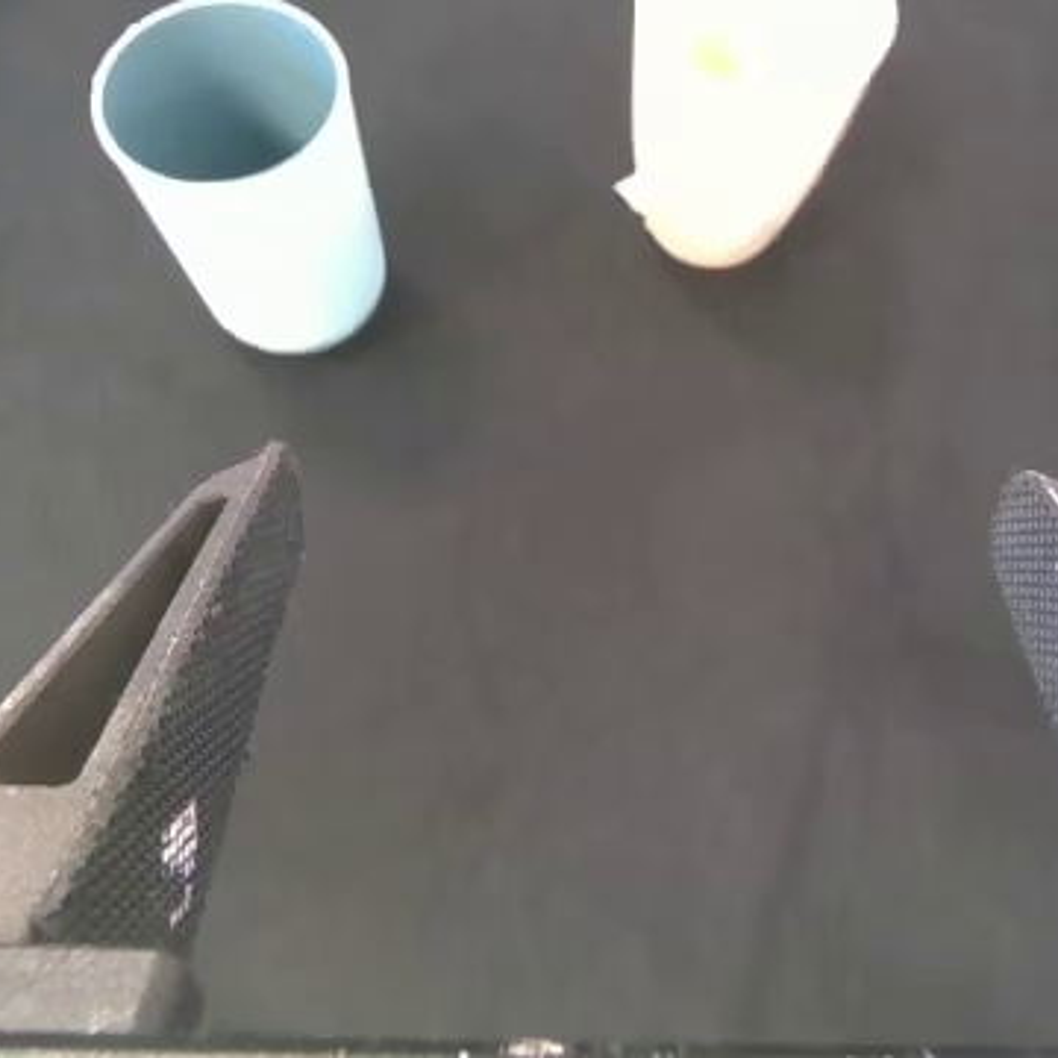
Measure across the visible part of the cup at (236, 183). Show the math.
Real size ≈ 6.8 cm
Edge pixels: (159, 234), (351, 108)
Size in the image = sqrt((351 - 159)^2 + (234 - 108)^2) = 230 px
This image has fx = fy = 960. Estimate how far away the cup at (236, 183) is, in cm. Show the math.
Distance = focal length * real size / size in the image = 960 * 6.8 / 230 = 28.4 cm
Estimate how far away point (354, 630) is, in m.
0.320
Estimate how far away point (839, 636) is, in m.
0.326
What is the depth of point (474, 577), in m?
0.328
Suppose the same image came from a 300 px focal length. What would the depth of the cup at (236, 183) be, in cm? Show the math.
Distance = focal length * real size / size in the image = 300 * 6.8 / 230 = 8.9 cm
